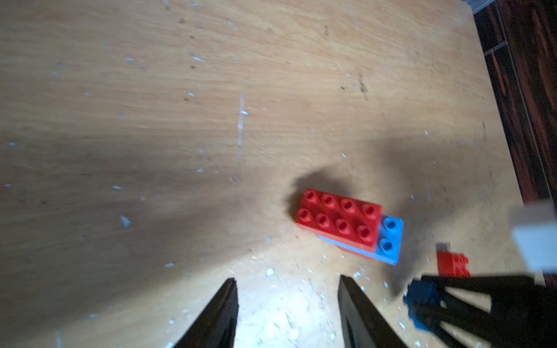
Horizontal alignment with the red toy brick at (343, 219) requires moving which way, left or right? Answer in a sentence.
To center on the red toy brick at (343, 219), the arm must translate right.
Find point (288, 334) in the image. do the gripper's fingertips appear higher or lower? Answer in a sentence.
The gripper's fingertips are higher in the image.
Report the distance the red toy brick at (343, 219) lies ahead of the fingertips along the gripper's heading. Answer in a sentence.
The approach depth from the fingertips to the red toy brick at (343, 219) is about 61 millimetres.
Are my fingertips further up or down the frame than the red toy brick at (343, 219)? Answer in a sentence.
The fingertips are further down in the frame.
